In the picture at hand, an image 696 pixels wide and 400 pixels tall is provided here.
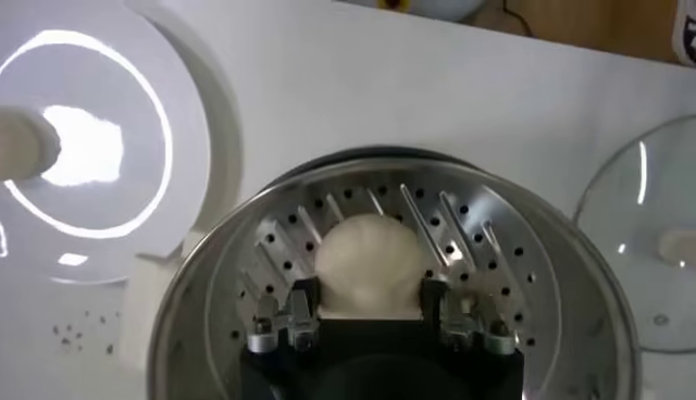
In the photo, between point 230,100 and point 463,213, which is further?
point 230,100

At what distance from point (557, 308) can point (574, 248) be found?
10.7 cm

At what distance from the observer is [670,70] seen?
381 millimetres

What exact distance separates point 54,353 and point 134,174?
0.872ft

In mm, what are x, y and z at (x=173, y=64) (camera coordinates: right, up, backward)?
(-182, 139, -360)

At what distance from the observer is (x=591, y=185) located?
0.405m

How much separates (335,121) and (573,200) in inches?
11.35

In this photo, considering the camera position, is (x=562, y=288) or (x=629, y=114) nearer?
(x=562, y=288)

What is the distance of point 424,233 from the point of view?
268mm

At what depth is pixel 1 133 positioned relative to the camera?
370 millimetres

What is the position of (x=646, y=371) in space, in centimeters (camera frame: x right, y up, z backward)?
(37.5, -21.6, -45.0)

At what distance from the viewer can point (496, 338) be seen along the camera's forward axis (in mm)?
147

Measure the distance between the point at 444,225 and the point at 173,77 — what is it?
12.15 inches

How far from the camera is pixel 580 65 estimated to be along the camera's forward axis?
1.257 ft

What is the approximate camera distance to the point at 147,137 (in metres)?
0.391

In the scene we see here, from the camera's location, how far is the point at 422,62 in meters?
0.381

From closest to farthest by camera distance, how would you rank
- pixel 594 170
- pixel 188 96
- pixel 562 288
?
1. pixel 562 288
2. pixel 188 96
3. pixel 594 170
